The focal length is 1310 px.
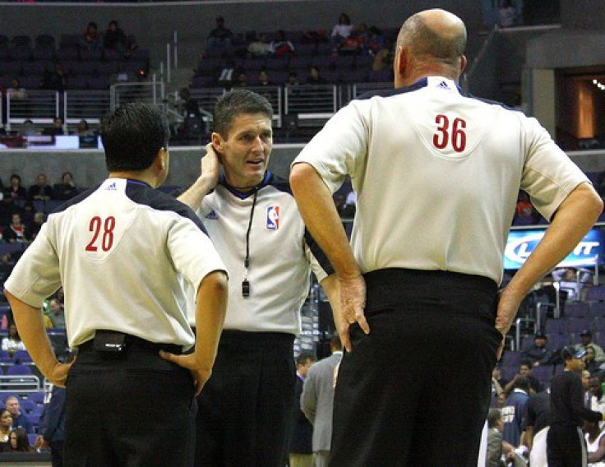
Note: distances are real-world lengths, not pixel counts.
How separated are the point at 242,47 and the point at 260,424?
2360 centimetres

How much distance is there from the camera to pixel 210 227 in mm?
4645

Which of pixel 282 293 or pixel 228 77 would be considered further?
pixel 228 77

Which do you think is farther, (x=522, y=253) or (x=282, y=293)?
(x=522, y=253)

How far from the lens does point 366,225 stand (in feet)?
11.9

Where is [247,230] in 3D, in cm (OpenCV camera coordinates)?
(-19, -1, 459)

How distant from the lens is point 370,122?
3.61 m

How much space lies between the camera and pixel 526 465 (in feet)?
37.6

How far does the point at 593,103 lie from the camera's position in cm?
2898

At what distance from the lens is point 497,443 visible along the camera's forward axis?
402 inches

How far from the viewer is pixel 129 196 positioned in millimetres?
3941

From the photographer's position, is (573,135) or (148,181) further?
(573,135)

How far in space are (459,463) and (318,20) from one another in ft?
87.8

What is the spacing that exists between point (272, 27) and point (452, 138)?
1050 inches

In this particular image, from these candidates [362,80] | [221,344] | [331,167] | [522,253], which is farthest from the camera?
[362,80]

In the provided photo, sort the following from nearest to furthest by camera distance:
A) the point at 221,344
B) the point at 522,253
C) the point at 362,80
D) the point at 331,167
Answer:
the point at 331,167 < the point at 221,344 < the point at 522,253 < the point at 362,80

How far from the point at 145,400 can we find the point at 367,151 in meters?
0.96

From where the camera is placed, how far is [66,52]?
27.6 metres

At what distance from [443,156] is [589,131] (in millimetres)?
26577

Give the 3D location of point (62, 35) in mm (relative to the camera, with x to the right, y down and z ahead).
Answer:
(-5233, -4317, 28578)

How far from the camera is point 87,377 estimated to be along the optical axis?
382 centimetres

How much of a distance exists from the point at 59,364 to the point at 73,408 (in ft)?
1.04

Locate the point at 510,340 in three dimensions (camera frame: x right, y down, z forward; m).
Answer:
(2.98, 1.54, 18.81)
